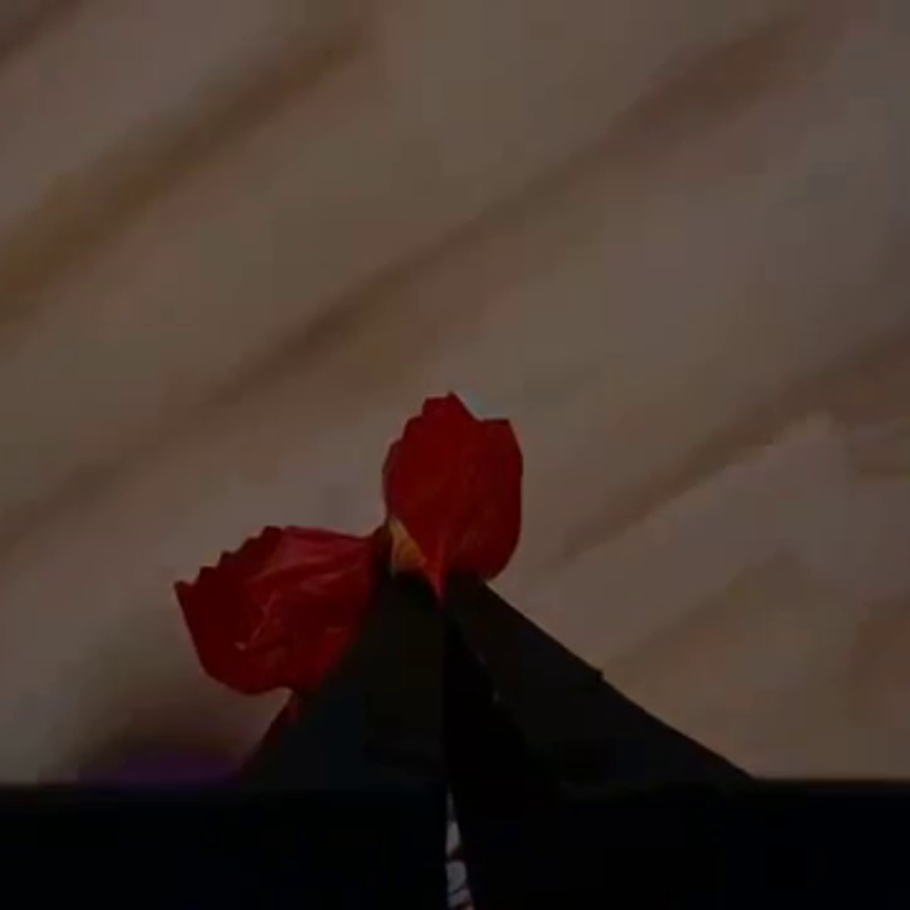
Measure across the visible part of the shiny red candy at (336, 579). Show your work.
Physical size ≈ 5.3 cm
Edges: (208, 674), (517, 447)
Size in the image = sqrt((517 - 208)^2 + (674 - 447)^2) = 383 px
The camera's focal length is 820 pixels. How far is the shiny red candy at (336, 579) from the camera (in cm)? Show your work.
Distance = focal length * physical size / size in the image = 820 * 5.3 / 383 = 11.3 cm
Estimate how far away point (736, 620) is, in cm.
35.6
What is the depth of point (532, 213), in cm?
31.4
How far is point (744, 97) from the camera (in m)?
0.308
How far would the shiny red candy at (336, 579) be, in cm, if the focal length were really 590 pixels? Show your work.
Distance = focal length * physical size / size in the image = 590 * 5.3 / 383 = 8.2 cm
